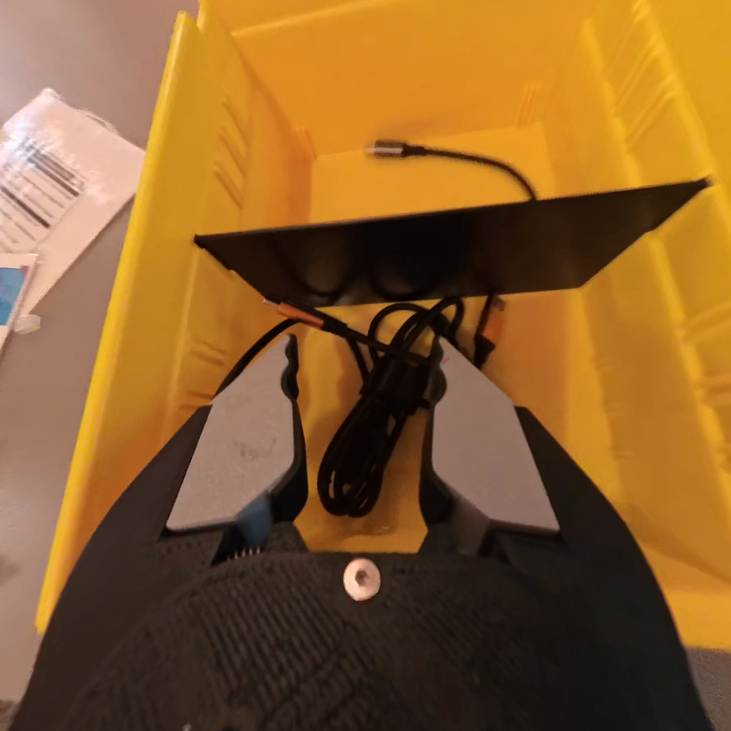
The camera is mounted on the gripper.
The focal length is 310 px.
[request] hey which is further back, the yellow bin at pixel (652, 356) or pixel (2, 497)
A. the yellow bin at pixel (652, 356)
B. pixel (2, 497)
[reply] B
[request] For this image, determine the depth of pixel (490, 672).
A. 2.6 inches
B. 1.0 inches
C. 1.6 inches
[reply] C
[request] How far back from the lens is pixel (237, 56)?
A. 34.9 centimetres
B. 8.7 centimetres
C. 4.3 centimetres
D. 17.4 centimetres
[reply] D
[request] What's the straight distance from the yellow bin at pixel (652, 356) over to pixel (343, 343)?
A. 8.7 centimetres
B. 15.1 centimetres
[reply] B
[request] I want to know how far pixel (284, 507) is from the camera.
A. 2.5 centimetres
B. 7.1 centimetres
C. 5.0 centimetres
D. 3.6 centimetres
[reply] B
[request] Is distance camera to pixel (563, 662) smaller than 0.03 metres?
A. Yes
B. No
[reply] B
